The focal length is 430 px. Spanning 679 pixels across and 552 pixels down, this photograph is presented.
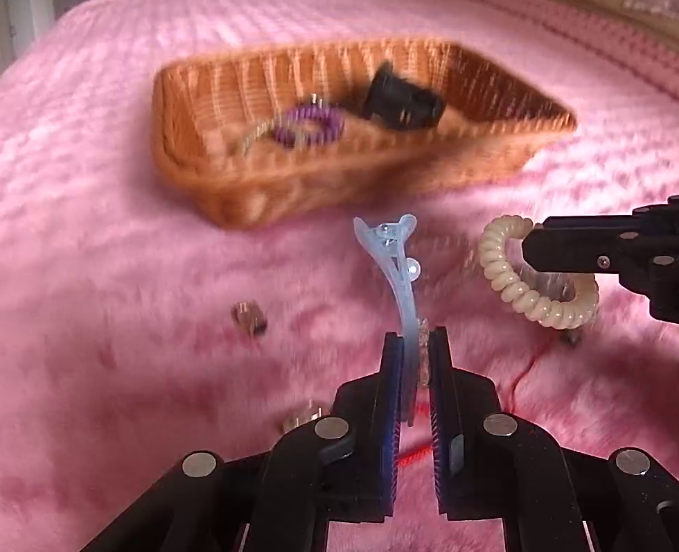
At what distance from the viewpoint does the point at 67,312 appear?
20.1cm

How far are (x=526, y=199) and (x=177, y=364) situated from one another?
0.825 ft

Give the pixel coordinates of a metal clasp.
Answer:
(301, 417)

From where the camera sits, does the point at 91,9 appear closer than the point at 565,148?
No

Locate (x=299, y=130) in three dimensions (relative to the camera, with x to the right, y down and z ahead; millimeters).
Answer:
(-29, -98, 278)

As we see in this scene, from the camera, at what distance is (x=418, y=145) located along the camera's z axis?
217 mm

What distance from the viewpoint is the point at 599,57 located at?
0.649 m

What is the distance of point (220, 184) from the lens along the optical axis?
191 mm

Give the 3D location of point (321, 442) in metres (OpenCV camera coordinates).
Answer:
(-0.005, 0.033, 0.080)

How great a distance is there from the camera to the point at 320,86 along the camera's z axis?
13.77 inches

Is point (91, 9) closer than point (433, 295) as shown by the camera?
No

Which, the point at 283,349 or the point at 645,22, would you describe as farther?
the point at 645,22

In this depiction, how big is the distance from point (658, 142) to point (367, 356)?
1.487 ft

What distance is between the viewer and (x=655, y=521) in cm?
4.6

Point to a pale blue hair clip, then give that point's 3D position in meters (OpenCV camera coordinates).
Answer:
(393, 265), at (0.017, -0.003, 0.136)

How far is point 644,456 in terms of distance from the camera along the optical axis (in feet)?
0.196

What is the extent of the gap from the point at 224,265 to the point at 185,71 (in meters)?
0.180

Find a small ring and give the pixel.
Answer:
[248, 317]

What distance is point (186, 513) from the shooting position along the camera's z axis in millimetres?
62

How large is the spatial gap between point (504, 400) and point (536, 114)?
0.763 feet
